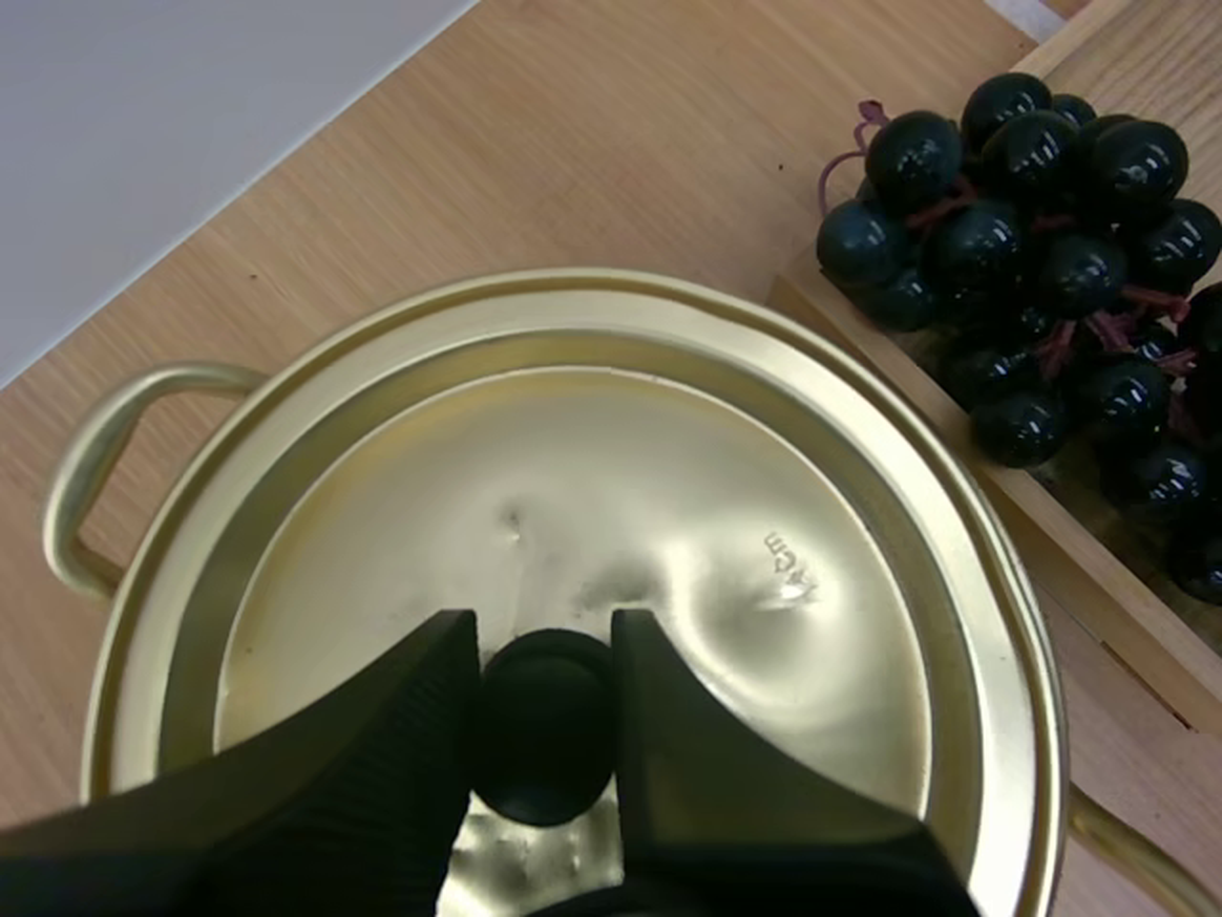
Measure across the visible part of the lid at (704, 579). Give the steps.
Actual size ~ 16.0 cm
Edges: (162, 509), (1039, 623)
Size in pixels = sqrt((1039 - 162)**2 + (623 - 509)**2) = 884 px
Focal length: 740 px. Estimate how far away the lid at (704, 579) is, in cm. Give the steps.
Depth = focal length * actual size / size in pixels = 740 * 16.0 / 884 = 13.4 cm
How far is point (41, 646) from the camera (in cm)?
21.9
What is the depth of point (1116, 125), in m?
0.16
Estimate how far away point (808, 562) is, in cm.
13.7
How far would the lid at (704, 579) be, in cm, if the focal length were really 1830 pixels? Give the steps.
Depth = focal length * actual size / size in pixels = 1830 * 16.0 / 884 = 33.1 cm
